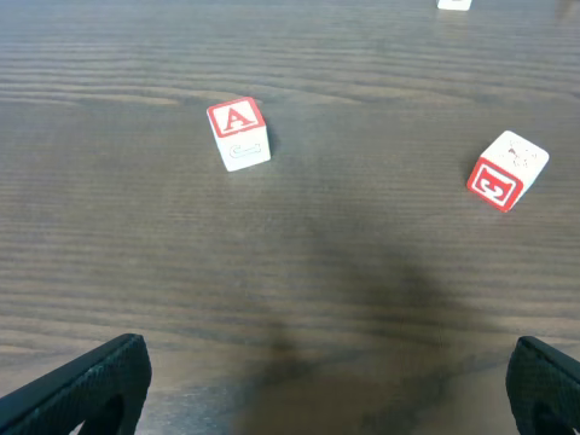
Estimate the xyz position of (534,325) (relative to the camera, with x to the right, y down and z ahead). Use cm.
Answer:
(12.5, 5.5, 18.9)

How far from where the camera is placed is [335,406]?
0.177 meters

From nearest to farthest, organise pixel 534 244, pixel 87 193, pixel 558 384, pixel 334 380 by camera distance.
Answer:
pixel 558 384 < pixel 334 380 < pixel 534 244 < pixel 87 193

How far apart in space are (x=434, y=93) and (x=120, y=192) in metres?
0.233

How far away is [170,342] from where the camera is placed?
0.652 ft

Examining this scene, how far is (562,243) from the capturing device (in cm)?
21.3

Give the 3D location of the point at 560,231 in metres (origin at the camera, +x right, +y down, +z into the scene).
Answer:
(0.160, 0.008, 0.218)

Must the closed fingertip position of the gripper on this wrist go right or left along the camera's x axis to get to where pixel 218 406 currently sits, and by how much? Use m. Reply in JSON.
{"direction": "left", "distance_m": 0.040}

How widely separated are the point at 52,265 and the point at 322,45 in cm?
25.6

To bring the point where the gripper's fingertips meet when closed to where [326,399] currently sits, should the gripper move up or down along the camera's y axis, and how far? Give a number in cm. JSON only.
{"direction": "down", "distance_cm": 5.0}

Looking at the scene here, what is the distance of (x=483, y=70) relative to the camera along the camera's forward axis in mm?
304

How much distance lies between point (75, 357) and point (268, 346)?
0.094 m

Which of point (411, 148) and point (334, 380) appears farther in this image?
point (411, 148)

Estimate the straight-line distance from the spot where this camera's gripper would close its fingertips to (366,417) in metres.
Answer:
0.100

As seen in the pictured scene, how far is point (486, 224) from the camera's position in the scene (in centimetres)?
22.4

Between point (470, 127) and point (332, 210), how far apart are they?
0.406 ft

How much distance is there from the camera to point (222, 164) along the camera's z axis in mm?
262

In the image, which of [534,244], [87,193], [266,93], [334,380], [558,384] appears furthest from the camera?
[266,93]

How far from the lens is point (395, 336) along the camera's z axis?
192 mm

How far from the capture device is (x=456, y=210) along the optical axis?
23.1 centimetres

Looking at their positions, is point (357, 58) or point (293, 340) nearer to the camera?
point (293, 340)

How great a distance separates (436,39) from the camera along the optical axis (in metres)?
0.330

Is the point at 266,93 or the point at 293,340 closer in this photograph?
the point at 293,340

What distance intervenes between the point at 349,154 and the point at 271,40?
146mm

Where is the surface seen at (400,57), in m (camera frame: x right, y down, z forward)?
(0.092, -0.133, 0.318)

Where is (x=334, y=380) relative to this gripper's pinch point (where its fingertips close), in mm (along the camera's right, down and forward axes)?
(13, 43, 88)

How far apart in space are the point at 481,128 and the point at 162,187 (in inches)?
8.69
